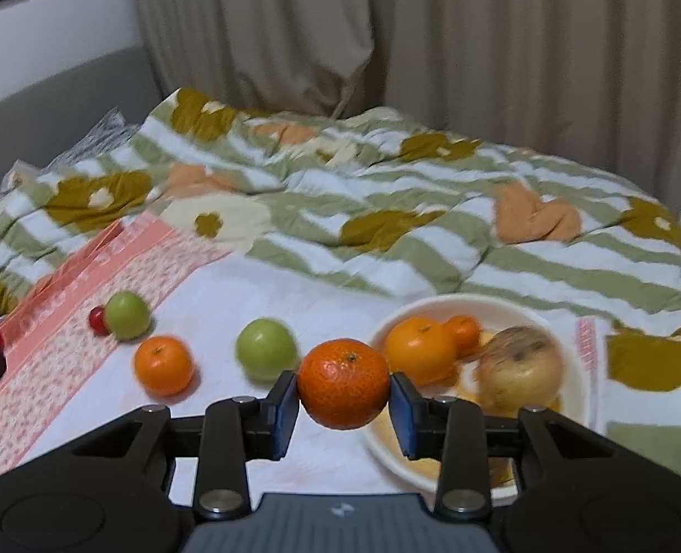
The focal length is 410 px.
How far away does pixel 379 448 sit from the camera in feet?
0.888

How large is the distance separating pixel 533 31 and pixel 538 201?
2.015ft

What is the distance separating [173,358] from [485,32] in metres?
1.310

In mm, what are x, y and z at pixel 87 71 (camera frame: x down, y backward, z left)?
(-813, -1264, 995)

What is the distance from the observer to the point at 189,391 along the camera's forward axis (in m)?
0.359

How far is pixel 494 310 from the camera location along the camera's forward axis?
0.377m

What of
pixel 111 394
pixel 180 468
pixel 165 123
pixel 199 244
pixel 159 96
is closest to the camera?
pixel 180 468

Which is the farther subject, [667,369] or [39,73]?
[39,73]

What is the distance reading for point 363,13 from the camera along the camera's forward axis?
3.704 ft

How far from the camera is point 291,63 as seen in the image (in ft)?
4.464

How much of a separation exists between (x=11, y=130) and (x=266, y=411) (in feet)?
5.034

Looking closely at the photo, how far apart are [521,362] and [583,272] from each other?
0.569 meters

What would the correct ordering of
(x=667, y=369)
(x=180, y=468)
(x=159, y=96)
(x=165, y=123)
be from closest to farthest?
1. (x=180, y=468)
2. (x=667, y=369)
3. (x=165, y=123)
4. (x=159, y=96)

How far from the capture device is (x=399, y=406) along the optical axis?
12.0 cm

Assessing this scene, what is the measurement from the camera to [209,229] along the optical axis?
2.926 ft

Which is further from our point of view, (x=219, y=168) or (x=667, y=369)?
(x=219, y=168)

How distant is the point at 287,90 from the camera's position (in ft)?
4.673

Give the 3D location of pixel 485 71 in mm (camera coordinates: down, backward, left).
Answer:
(-688, -1204, -484)

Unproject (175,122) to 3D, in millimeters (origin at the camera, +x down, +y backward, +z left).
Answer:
(-496, -1191, 528)

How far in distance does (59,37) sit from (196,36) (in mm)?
588

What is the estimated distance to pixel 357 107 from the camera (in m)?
1.432

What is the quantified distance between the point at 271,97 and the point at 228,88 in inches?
9.16

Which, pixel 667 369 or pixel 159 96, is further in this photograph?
pixel 159 96
